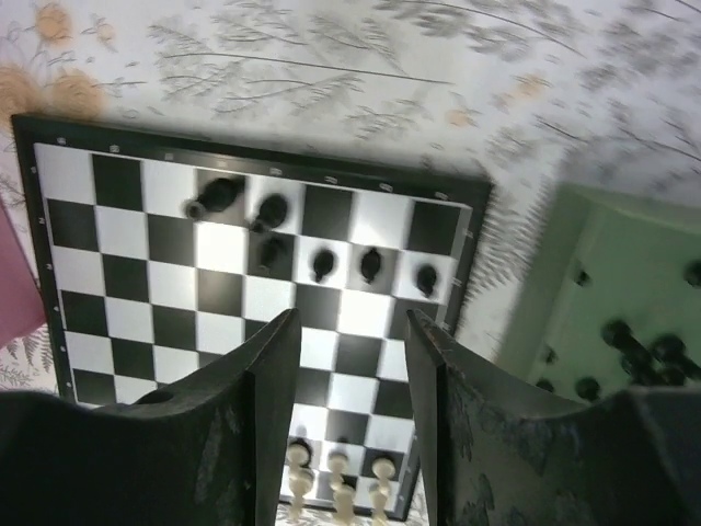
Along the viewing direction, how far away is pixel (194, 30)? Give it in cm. 23.4 centimetres
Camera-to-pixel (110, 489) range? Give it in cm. 4.5 centimetres
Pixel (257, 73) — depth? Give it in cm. 24.0 centimetres
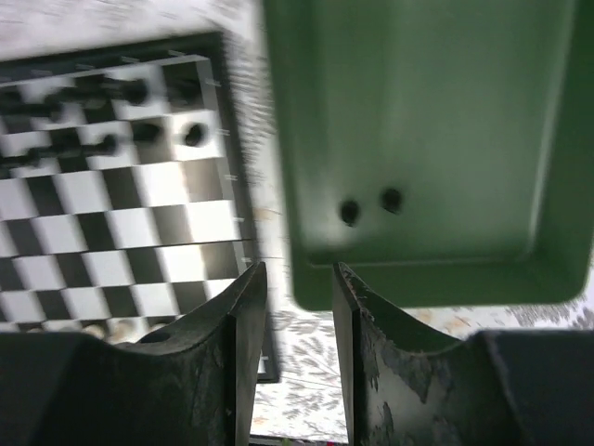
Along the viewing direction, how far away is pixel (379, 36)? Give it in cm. 22.9 centimetres
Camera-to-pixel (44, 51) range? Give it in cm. 25.1 centimetres
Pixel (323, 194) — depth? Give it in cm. 27.1 centimetres
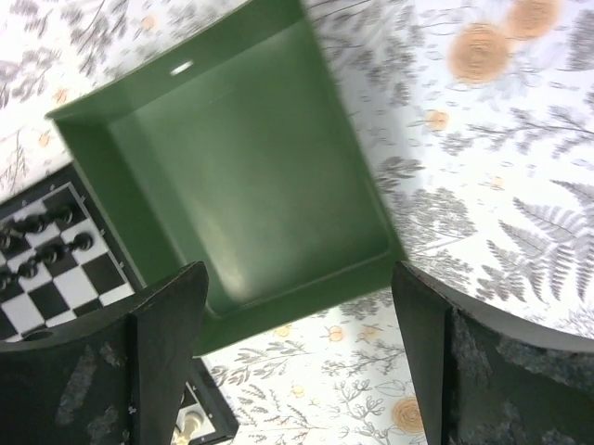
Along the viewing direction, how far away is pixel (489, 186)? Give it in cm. 27.6 centimetres
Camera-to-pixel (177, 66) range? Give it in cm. 24.5 centimetres
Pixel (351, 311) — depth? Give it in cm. 31.2 centimetres
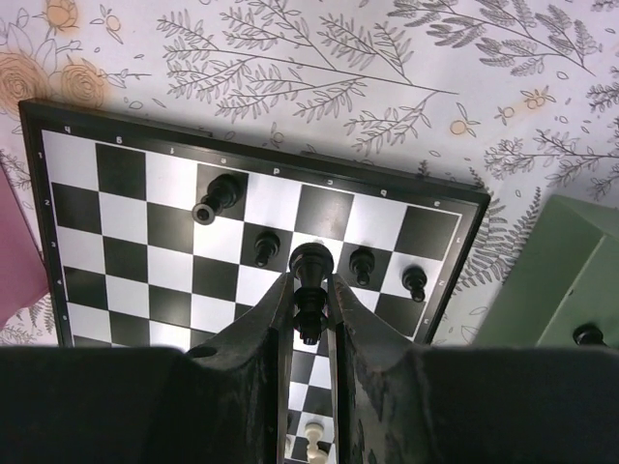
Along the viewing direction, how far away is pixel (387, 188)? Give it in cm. 21.8 centimetres
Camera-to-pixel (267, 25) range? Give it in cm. 20.3 centimetres
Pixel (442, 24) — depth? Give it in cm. 19.5 centimetres
